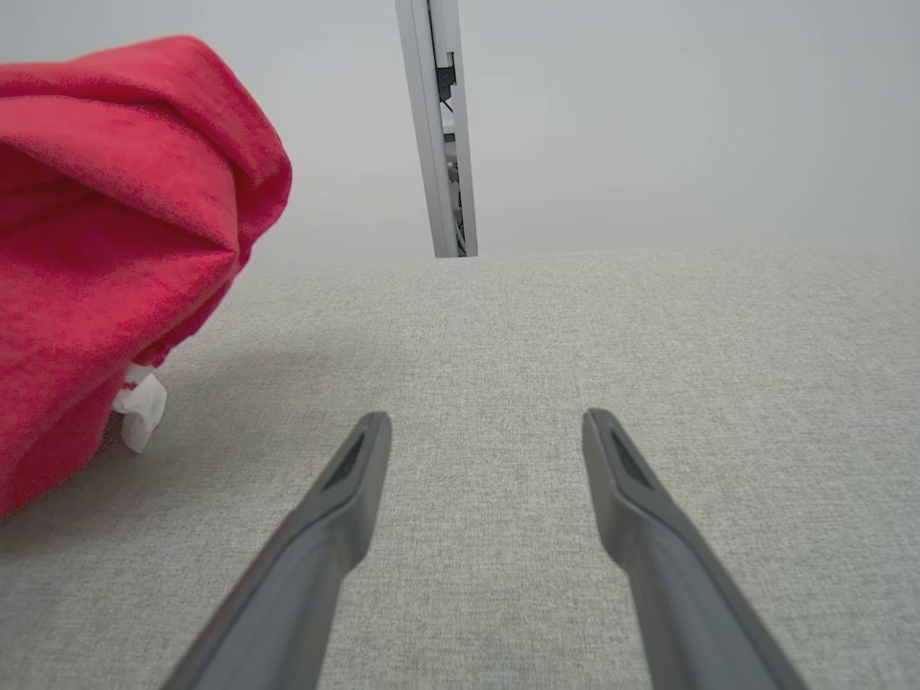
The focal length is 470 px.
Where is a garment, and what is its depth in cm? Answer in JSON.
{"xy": [39, 240], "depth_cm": 13.9}
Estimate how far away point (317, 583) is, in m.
0.067
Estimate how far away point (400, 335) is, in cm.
29.4
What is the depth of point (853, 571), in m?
0.161
